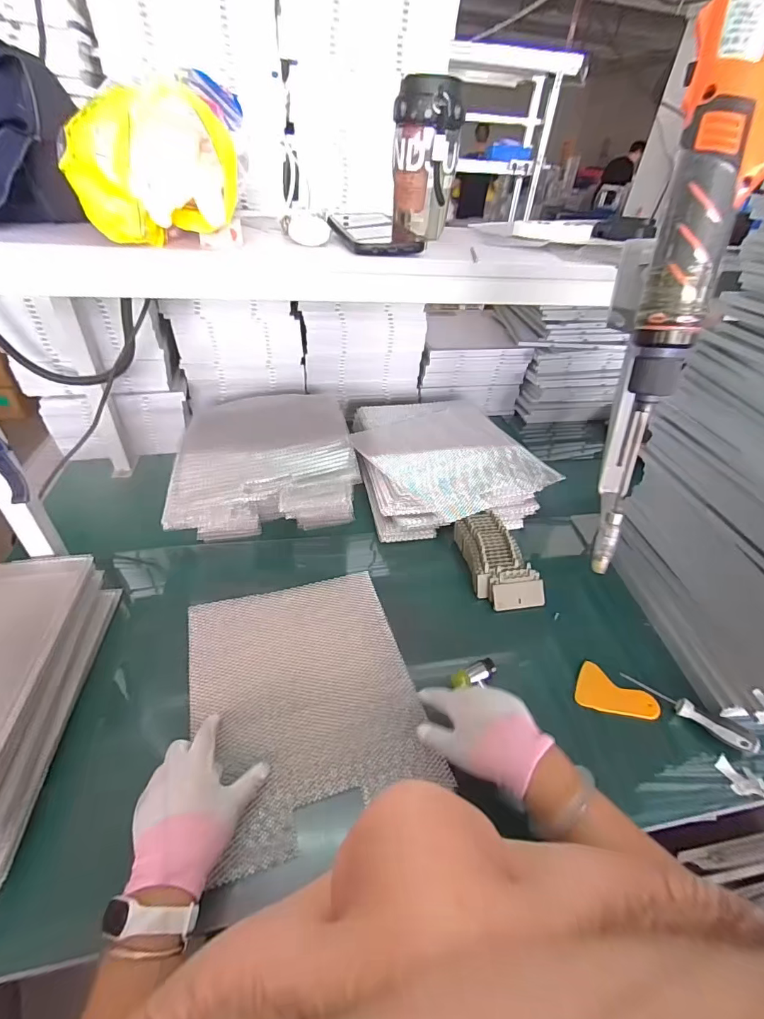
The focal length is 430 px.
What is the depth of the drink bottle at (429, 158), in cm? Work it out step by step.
Opposite edges: (428, 73), (428, 242)
Real size ≈ 20.8 cm
Apparent size = 242 − 73 = 169 px
Distance = focal length × real size ÷ apparent size = 430 × 20.8 ÷ 169 = 52.9 cm
